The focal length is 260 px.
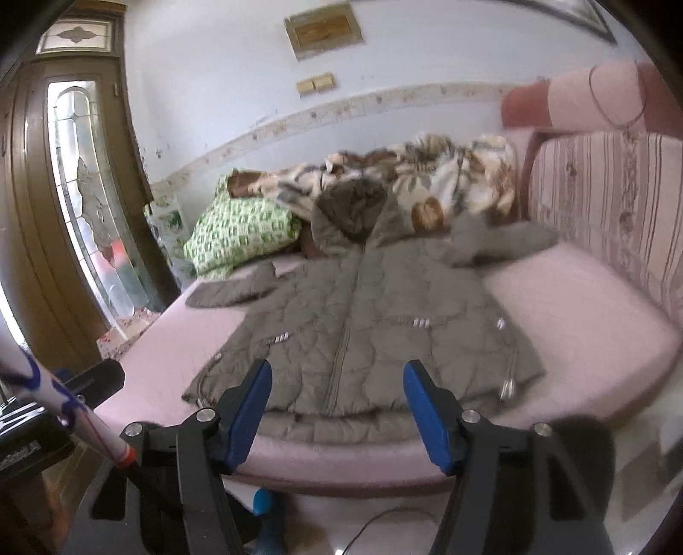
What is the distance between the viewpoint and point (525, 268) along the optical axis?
0.504 metres

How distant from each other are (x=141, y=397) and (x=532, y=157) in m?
1.377

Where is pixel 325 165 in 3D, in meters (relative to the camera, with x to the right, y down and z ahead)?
(-0.051, -0.553, 1.024)

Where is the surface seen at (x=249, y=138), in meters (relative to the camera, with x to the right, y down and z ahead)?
(-0.426, -0.751, 1.051)

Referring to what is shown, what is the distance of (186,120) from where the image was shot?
1010 millimetres

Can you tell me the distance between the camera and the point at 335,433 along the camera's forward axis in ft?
0.927

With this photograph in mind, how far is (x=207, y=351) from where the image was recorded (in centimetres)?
54.4

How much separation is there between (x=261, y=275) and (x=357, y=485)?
0.574m

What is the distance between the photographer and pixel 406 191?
82.6 cm

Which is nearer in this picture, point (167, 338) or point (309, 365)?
point (309, 365)

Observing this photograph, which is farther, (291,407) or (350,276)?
(350,276)

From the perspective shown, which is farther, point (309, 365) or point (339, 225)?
point (339, 225)

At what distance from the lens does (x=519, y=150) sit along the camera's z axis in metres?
0.689

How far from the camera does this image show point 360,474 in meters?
0.277

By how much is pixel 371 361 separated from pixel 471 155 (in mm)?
921

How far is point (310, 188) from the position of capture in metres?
0.907

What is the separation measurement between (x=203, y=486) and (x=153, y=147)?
1.739 meters

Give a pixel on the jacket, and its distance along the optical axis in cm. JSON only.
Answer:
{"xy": [363, 316], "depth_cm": 46.9}
